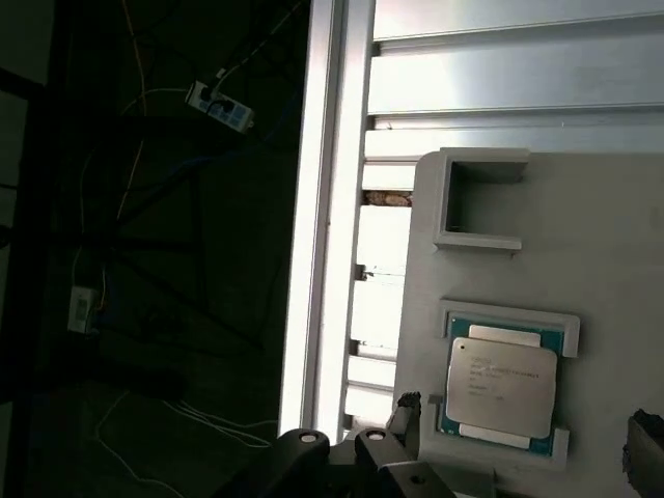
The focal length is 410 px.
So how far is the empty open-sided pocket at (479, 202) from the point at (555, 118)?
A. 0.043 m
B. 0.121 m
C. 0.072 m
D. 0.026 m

A

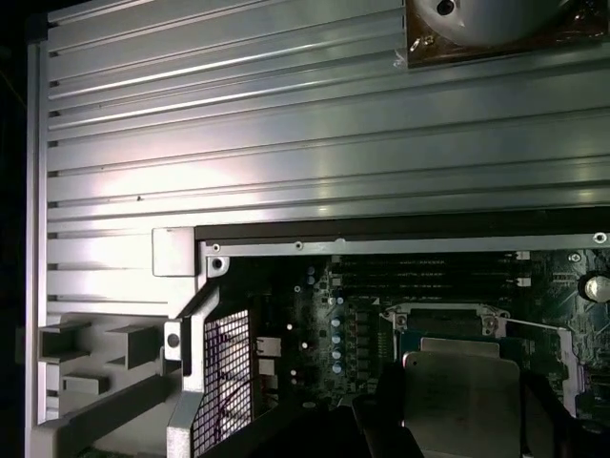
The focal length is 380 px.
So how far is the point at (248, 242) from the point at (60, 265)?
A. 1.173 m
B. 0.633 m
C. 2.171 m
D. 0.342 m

D

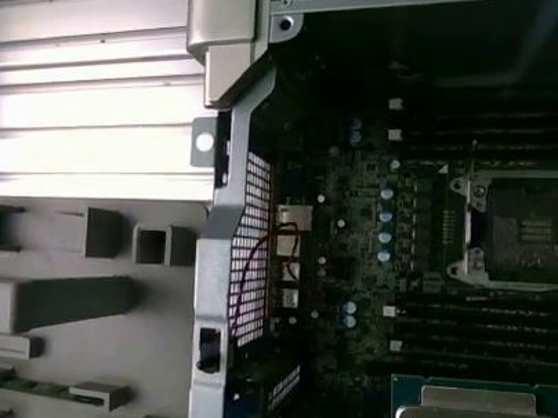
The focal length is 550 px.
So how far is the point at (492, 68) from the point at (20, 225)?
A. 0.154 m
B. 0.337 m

B

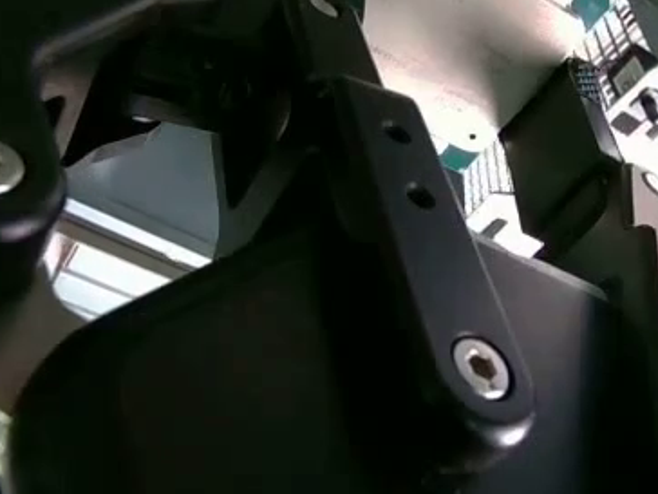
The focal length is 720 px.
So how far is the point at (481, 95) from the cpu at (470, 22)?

0.017 m

